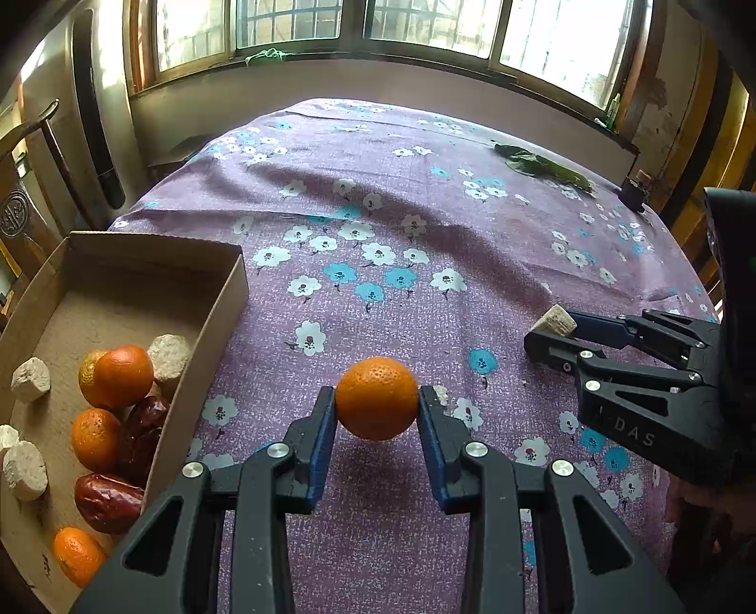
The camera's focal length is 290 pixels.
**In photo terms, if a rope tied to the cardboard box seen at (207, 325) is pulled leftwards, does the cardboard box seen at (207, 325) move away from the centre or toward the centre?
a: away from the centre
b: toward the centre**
a

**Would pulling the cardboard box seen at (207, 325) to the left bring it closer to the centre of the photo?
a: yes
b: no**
b

